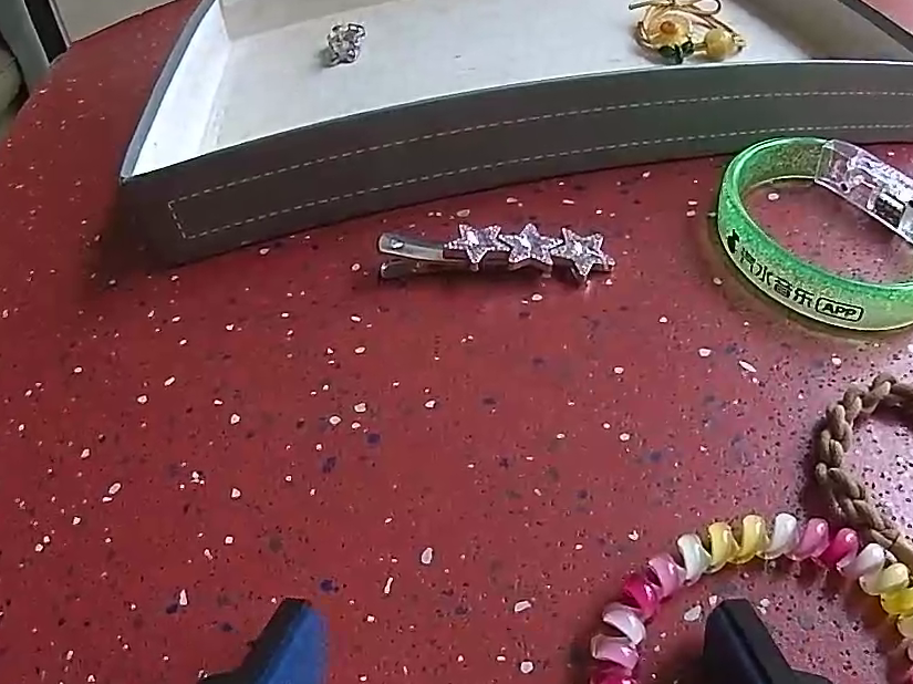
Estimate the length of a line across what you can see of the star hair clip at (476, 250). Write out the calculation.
Actual span ≈ 6.0 cm
Endpoints: (378, 249), (605, 253)
Apparent span = √((605 − 378)² + (253 − 249)²) = 227 px
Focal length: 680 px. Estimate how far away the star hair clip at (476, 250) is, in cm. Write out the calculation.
Depth = focal length × actual span / apparent span = 680 × 6.0 / 227 = 18.0 cm
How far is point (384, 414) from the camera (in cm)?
15.7
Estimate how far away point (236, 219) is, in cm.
18.7
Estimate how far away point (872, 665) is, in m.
0.115
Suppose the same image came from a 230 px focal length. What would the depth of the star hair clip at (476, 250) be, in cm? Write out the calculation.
Depth = focal length × actual span / apparent span = 230 × 6.0 / 227 = 6.1 cm
